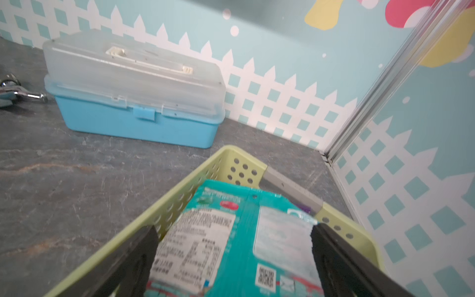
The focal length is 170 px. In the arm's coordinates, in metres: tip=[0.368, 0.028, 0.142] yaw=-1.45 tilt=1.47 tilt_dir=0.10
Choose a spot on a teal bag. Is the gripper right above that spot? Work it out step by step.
Teal bag: at (244, 218)
Where the gripper would land: (223, 262)
Error right in the picture ≈ 0.019 m
Error up in the picture ≈ 0.037 m
Picture right, in the arm's axes = (cos(yaw), sin(yaw)) = (cos(-1.45), sin(-1.45)) = (0.121, -0.993)
Picture up, in the arm's axes = (-sin(yaw), cos(yaw)) = (0.993, 0.121)
Move = error right × picture right + error up × picture up = 0.019 × (0.121, -0.993) + 0.037 × (0.993, 0.121) = (0.039, -0.014) m
Goal = tip + move = (0.368, 0.028) + (0.039, -0.014) = (0.407, 0.014) m
Length of the move = √(0.039² + (-0.014)²) = 0.041 m
Lined up (within 0.02 m)? 0.041 ≥ 0.02, so no
